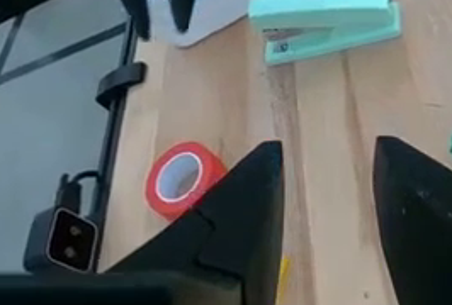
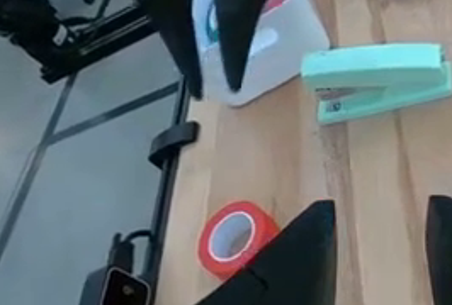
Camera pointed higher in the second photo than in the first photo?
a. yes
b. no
a. yes
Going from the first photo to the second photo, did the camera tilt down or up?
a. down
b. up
b. up
